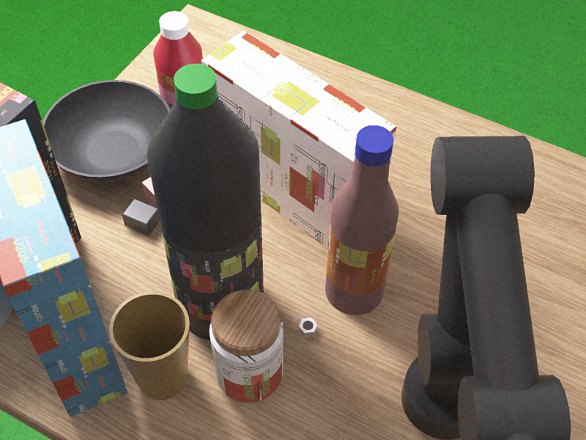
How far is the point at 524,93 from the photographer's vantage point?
217.3 centimetres

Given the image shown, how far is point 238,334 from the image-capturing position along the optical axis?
0.699 m

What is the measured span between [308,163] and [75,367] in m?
0.284

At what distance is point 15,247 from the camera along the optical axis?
1.971 ft

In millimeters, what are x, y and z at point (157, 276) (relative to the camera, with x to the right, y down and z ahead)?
(-141, 59, 858)

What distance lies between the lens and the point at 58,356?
68.0cm

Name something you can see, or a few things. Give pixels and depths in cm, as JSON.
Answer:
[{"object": "cup", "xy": [152, 337], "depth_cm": 77.7}, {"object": "bowl", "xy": [105, 129], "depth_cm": 97.3}]

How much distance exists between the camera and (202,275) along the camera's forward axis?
71.9 cm

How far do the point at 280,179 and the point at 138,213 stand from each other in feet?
0.516

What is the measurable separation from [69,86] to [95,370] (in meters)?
1.578

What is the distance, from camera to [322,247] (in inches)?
34.74

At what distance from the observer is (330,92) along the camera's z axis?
0.794 m

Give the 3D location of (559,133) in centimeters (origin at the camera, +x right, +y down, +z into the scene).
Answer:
(67.3, -21.7, 209.1)

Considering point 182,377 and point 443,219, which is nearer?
point 182,377

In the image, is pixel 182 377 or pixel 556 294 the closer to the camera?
pixel 182 377

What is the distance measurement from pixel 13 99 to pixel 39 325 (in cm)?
20.8

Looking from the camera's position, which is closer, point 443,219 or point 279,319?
point 279,319

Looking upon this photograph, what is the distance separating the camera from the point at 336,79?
1.032 metres
